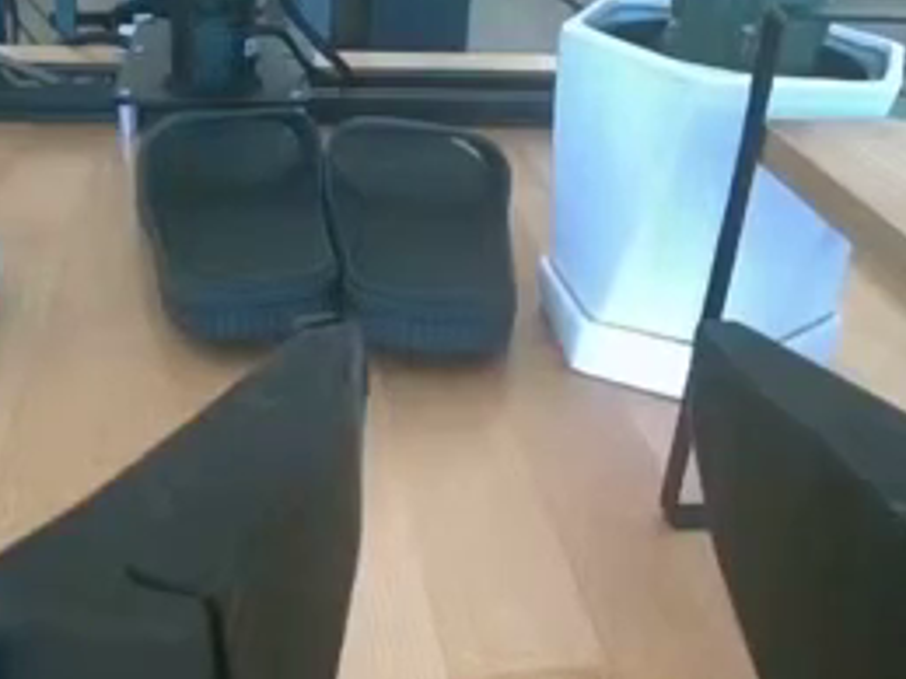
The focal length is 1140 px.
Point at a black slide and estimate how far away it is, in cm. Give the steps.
Location: (411, 176)
Edge pixels: (334, 238), (508, 238)
Size in pixels = 508 - 334 = 174 px
Physical size ≈ 8.2 cm
Depth = focal length * physical size / size in pixels = 1140 * 8.2 / 174 = 53.7 cm
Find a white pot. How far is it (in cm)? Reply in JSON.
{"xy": [652, 106], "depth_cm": 42.3}
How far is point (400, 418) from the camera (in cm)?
44.4
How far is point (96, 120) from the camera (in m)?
0.753
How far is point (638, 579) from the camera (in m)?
0.363
